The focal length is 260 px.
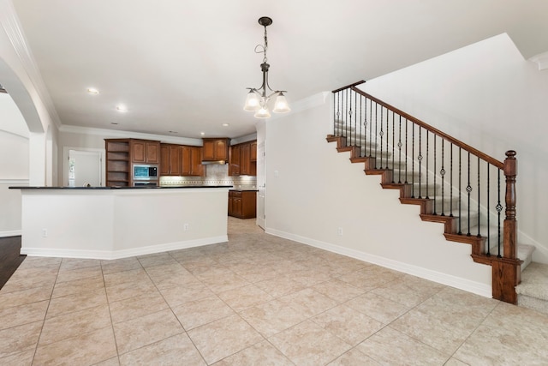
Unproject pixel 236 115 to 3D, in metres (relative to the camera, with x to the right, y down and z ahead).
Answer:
(-0.80, -1.45, 5.55)

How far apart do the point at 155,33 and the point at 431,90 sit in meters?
3.87

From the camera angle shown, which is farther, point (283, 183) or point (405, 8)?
point (283, 183)

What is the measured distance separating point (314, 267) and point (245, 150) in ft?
16.3

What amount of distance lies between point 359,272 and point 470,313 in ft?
3.88

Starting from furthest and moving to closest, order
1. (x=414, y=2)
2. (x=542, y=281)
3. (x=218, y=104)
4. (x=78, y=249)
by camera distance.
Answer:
(x=218, y=104), (x=78, y=249), (x=542, y=281), (x=414, y=2)

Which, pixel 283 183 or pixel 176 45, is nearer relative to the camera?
pixel 176 45

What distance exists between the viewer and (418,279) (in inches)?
119

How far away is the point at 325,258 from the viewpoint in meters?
3.80

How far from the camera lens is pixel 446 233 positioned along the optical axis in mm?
2867

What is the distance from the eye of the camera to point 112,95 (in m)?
4.32

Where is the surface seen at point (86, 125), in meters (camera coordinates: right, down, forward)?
(-4.75, -1.45, 6.51)

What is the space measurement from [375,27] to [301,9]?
2.50 ft

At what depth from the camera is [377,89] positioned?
4.85 metres

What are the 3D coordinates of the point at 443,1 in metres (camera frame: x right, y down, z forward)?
(1.36, -1.45, 2.06)

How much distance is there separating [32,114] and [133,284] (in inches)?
125

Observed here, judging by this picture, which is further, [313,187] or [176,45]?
[313,187]

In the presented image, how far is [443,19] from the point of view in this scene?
2281mm

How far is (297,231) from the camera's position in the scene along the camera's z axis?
4824mm

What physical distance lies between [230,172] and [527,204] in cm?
693

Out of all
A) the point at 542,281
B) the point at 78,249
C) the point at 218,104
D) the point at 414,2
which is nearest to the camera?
the point at 414,2

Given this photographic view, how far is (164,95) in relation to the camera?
4320 millimetres

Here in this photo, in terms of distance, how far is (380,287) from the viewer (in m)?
2.78
